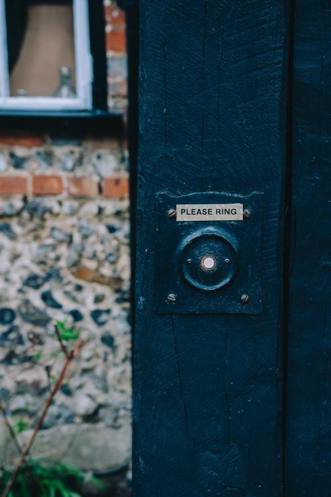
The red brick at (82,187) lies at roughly 86 inches from the camera.
